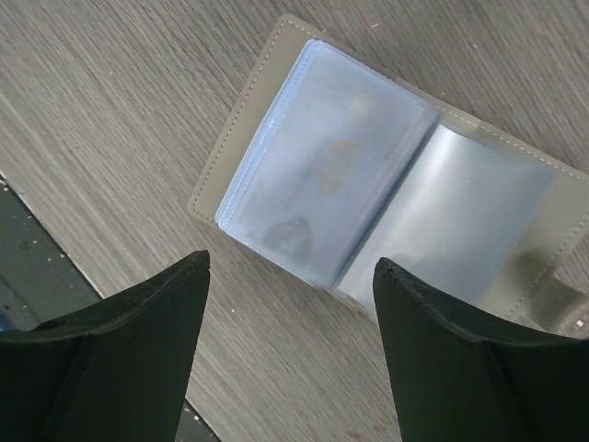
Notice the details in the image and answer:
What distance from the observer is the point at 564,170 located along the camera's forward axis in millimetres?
163

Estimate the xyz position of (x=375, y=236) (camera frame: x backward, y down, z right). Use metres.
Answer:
(-0.165, 0.007, 0.037)

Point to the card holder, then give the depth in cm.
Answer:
(331, 176), 16.1 cm

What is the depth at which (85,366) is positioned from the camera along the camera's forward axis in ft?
0.21

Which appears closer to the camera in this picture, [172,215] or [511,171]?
[511,171]

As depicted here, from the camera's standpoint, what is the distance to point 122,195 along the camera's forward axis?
0.18 meters

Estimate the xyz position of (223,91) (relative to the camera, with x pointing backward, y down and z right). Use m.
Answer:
(-0.169, -0.061, -0.034)

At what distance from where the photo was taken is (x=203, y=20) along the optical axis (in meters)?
0.16

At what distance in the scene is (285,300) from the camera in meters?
0.19

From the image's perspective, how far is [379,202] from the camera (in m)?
0.16

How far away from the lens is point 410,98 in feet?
0.49

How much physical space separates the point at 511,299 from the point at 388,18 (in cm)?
14.5

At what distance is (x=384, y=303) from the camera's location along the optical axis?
0.13 meters

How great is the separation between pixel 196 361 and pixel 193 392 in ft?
0.07

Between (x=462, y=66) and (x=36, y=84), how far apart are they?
0.665 feet

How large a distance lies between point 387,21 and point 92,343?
0.532 ft

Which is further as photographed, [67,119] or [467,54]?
[67,119]

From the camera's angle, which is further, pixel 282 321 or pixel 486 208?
pixel 282 321
